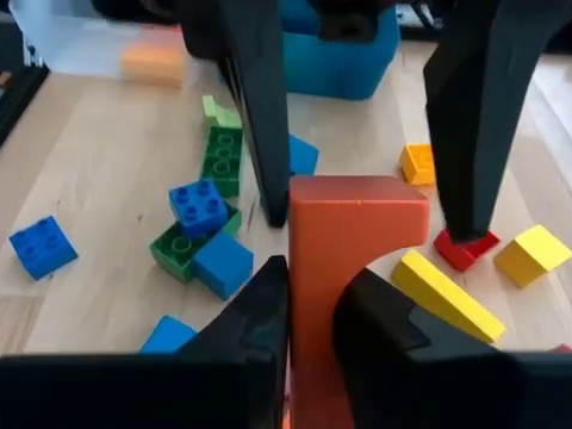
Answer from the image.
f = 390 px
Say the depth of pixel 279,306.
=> 7.5 centimeters
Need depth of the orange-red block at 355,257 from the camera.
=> 8.5 centimeters
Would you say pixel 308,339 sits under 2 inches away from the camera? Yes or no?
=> No
